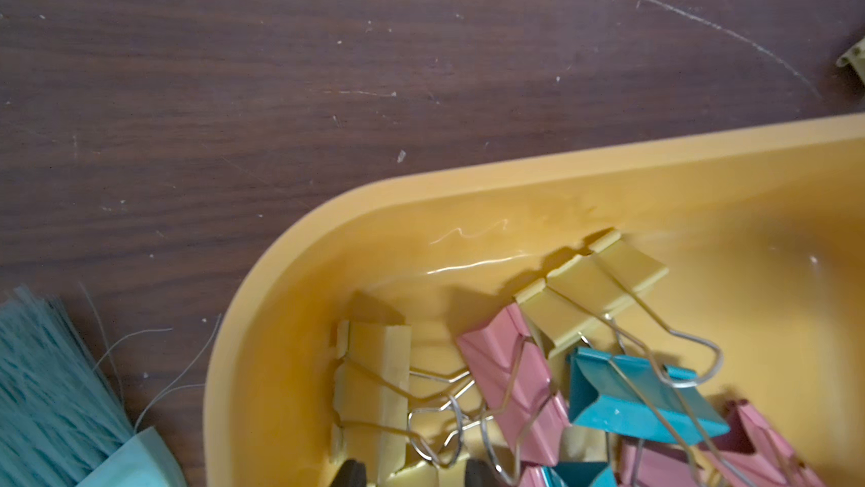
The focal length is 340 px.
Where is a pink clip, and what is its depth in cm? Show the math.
Pixel: (489, 346)
Edges: (489, 407), (550, 375)
Apparent size = √((550 - 489)² + (407 - 375)²) = 69 px
Actual size ≈ 2.6 cm
Depth = focal length × actual size / apparent size = 340 × 2.6 / 69 = 12.8 cm
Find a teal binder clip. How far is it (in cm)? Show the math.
Pixel: (618, 389)
Edges: (570, 384), (717, 413)
Apparent size = √((717 - 570)² + (413 - 384)²) = 150 px
Actual size ≈ 5.9 cm
Depth = focal length × actual size / apparent size = 340 × 5.9 / 150 = 13.4 cm
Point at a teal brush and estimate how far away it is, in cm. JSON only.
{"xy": [42, 474], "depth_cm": 12.4}
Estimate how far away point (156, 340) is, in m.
0.134
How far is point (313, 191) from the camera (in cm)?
14.1
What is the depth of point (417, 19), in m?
0.147
